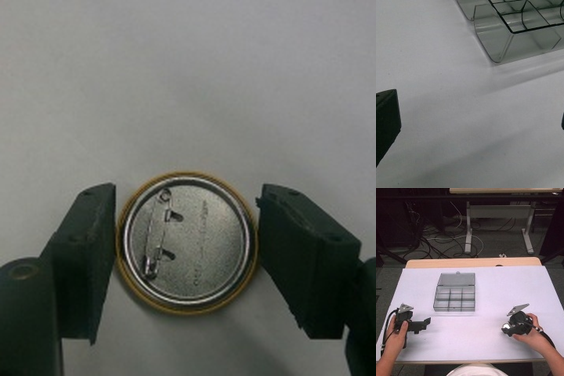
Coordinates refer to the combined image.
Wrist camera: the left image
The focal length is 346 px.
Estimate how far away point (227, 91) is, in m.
0.13
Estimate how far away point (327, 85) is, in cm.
12.7
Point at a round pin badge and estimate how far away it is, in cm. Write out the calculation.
Location: (188, 241)
Edge pixels: (118, 243), (256, 243)
Span in pixels = 256 - 118 = 138 px
Real span ≈ 3.8 cm
Depth = focal length * real span / span in pixels = 346 * 3.8 / 138 = 9.5 cm
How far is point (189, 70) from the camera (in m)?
0.13
